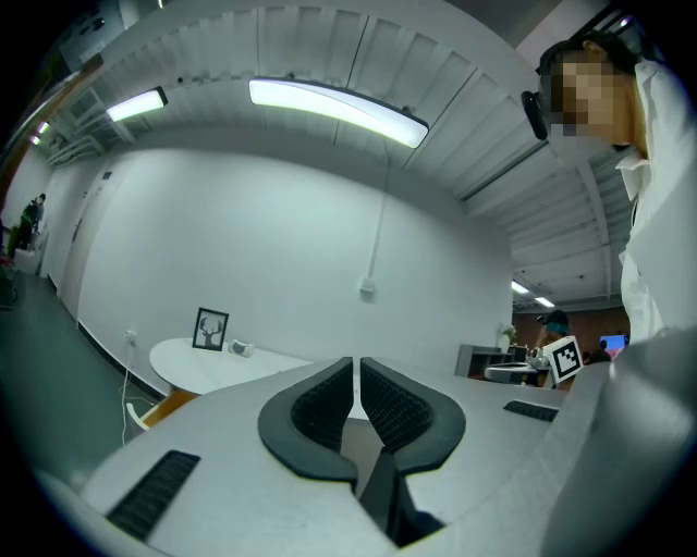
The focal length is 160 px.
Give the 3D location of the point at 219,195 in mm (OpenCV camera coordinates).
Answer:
(-1047, -649, 1005)

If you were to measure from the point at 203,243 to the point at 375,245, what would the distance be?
4.216ft

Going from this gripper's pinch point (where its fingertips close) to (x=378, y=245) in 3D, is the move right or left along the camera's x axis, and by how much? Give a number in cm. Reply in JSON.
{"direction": "right", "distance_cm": 19.0}

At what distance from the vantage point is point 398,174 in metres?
1.43

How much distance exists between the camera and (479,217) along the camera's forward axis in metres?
1.65

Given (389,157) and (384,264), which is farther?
(389,157)

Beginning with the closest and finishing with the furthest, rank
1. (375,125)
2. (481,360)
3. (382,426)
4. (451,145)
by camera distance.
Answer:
(382,426), (375,125), (451,145), (481,360)

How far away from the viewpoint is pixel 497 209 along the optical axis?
148.3cm

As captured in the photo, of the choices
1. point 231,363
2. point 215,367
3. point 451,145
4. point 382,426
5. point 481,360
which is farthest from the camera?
point 481,360

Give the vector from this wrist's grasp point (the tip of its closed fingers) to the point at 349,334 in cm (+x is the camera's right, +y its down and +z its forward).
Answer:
(-3.4, 33.7, 98.1)

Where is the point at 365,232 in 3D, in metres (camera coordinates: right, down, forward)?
(0.096, -0.352, 1.242)

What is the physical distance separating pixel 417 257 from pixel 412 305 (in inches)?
15.93

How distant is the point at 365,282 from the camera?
3.747ft

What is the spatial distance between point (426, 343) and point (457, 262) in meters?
0.83

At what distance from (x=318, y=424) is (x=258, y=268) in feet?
3.72

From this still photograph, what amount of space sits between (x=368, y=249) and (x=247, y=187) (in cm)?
107.7

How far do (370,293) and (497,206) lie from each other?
1.80 m

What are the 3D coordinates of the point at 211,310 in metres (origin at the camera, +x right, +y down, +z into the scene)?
(-0.694, 0.163, 0.658)

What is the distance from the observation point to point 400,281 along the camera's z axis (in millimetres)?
1250

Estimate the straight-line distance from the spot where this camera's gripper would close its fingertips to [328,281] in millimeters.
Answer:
1019

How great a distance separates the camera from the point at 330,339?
1054 mm

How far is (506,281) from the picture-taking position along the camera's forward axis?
162.7 cm

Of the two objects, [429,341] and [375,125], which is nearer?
[375,125]

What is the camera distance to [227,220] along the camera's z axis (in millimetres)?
998

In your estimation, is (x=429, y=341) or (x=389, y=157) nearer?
(x=429, y=341)

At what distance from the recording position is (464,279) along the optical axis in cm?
142.9

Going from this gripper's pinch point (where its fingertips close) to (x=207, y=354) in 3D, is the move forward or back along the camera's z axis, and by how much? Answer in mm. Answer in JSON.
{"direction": "forward", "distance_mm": 477}
